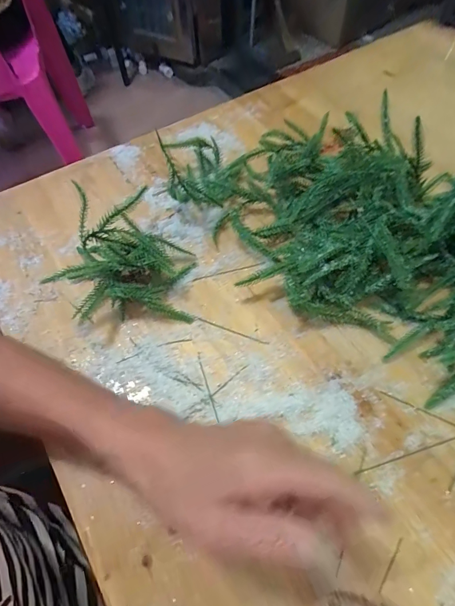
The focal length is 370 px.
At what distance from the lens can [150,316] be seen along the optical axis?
0.38 m

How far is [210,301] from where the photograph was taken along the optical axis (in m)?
0.39

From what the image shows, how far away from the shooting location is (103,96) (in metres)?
2.10

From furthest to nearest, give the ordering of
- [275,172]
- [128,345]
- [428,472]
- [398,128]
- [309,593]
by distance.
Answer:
[398,128] > [275,172] > [128,345] > [428,472] > [309,593]

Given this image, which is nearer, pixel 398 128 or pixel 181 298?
pixel 181 298

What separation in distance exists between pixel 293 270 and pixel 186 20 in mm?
1851

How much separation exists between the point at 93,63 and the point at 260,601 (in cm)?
267.0

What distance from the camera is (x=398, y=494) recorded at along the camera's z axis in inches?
11.42

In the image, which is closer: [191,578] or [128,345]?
[191,578]

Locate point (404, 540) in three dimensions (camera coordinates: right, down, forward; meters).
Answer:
(0.134, 0.179, 0.275)

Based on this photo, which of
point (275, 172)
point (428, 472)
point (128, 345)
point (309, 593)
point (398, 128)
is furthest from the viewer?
point (398, 128)

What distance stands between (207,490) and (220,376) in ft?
0.51

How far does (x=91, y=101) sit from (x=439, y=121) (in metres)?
2.10

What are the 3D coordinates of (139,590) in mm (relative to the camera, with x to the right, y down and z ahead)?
(-63, 206, 262)

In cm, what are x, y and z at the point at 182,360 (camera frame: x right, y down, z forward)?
(-4.3, 5.5, 35.1)

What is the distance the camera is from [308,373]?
0.34 m

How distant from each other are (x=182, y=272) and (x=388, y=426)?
0.814 ft

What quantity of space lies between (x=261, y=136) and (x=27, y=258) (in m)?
0.34

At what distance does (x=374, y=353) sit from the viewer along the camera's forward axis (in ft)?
1.15

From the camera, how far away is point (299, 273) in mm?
362

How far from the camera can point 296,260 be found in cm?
36.4

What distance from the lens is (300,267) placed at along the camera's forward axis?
0.36 metres
